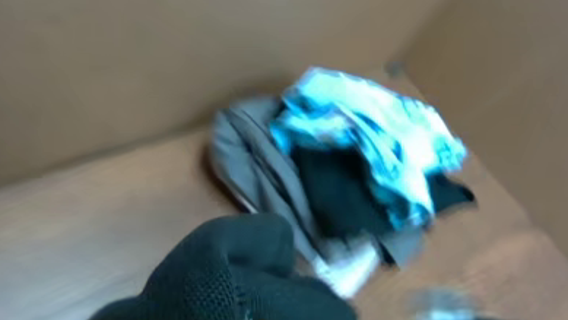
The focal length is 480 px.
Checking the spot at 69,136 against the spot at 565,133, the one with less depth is the spot at 69,136.
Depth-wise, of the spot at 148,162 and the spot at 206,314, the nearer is the spot at 206,314.
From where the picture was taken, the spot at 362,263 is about 67.0 centimetres away.
